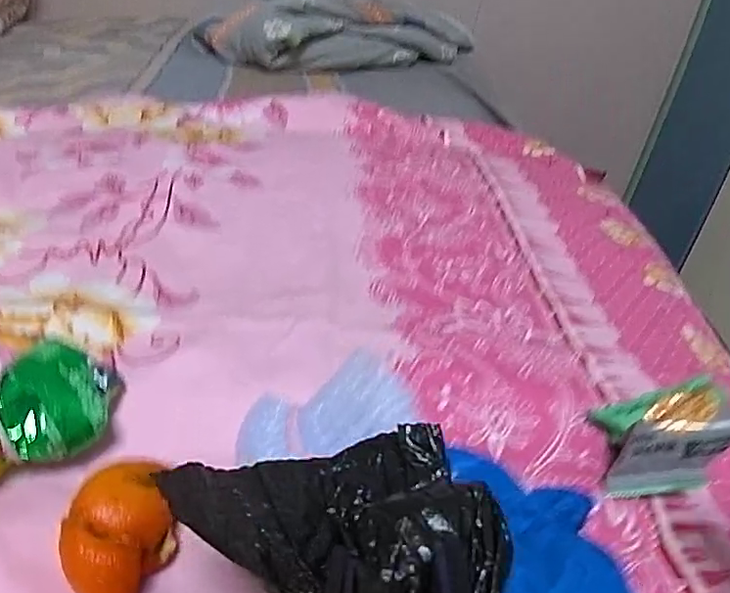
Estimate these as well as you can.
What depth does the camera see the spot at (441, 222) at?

478 millimeters

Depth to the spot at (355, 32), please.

1079 millimeters

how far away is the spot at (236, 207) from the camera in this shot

445 millimeters

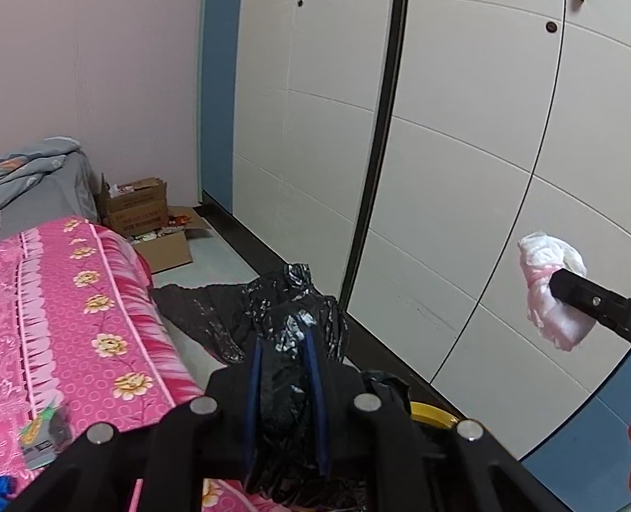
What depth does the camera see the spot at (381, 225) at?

880 millimeters

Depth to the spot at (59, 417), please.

261 millimeters

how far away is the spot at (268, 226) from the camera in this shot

1325 millimeters

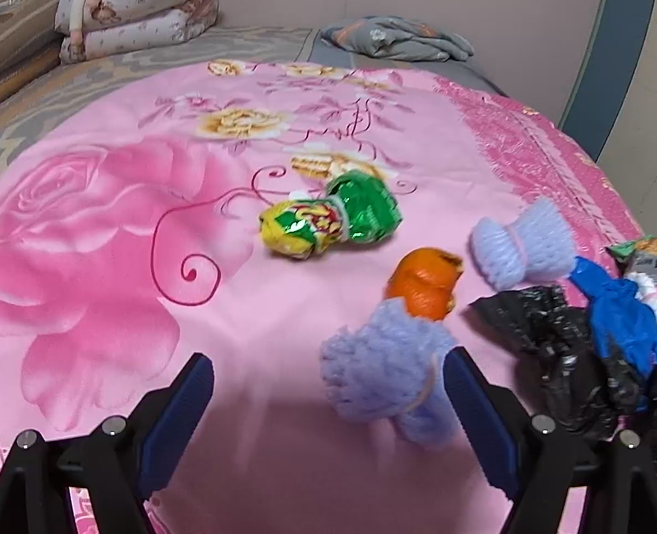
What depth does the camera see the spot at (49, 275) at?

173 millimeters

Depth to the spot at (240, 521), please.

104 millimeters

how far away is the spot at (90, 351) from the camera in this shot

154 millimeters

